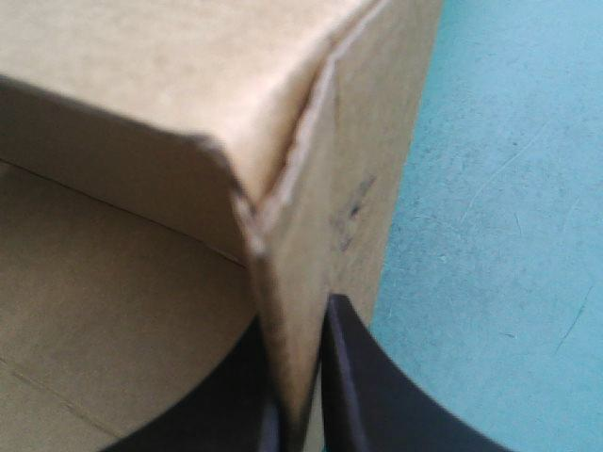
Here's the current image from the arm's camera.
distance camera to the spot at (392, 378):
8 centimeters
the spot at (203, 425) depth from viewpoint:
6 centimeters
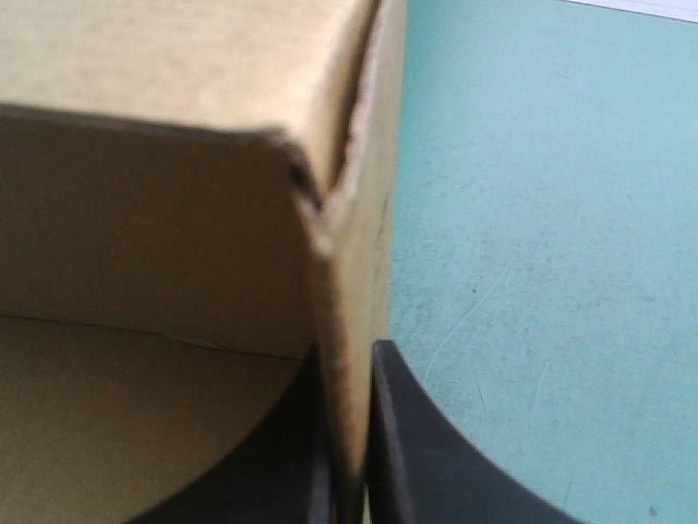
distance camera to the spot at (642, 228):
31 centimeters
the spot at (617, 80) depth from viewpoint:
39 centimeters
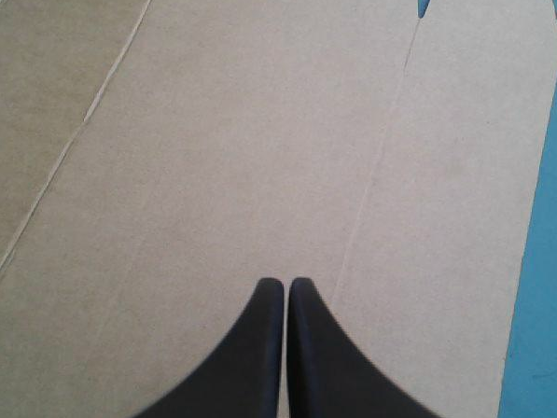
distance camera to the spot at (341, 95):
31 centimeters
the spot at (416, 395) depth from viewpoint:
26 centimeters
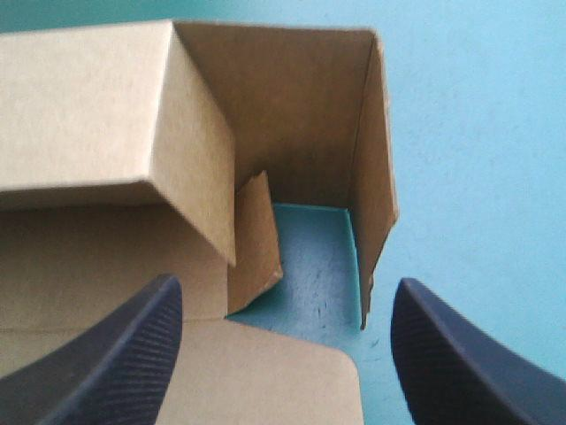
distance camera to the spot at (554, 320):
33 centimeters
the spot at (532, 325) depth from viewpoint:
33 centimeters
